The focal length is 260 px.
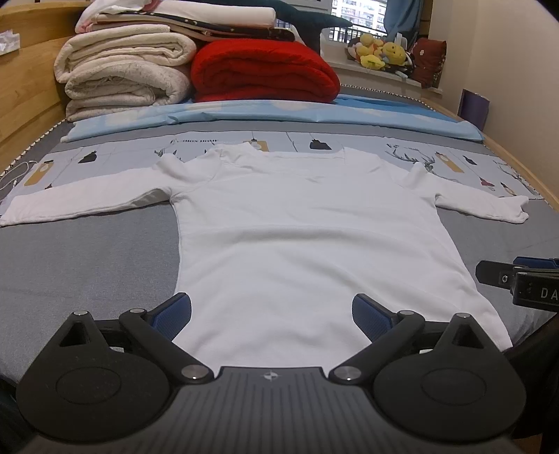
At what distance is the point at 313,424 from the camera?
0.141 ft

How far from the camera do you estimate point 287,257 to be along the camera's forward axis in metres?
0.34

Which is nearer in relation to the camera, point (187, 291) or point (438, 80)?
point (187, 291)

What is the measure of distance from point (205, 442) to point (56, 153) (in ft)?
2.94

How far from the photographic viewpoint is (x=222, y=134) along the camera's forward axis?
64.9 cm

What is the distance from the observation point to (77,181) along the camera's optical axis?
45.7 centimetres

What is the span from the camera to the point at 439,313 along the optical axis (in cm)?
27.4

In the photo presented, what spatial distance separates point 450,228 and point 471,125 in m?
1.00

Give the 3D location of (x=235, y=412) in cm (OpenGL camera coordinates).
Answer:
(-0.8, -3.9, -4.6)

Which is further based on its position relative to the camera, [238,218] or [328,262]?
[238,218]

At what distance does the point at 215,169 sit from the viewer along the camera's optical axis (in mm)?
502

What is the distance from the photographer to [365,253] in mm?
350

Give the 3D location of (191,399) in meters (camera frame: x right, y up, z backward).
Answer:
(-0.019, -0.038, -0.049)

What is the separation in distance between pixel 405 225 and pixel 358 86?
1317mm

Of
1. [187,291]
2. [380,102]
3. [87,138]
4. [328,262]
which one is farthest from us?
[380,102]

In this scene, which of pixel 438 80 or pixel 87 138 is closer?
pixel 87 138

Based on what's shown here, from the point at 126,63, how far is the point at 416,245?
102.3cm

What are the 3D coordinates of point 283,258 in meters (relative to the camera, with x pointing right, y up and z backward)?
(0.014, -0.033, -0.338)

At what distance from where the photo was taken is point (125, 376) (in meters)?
0.05

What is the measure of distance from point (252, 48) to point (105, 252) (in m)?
0.81

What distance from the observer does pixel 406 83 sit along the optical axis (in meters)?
1.32

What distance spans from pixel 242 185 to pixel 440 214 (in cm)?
39.9

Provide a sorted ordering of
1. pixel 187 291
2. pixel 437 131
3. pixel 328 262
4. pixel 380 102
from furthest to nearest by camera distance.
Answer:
pixel 380 102 → pixel 437 131 → pixel 328 262 → pixel 187 291
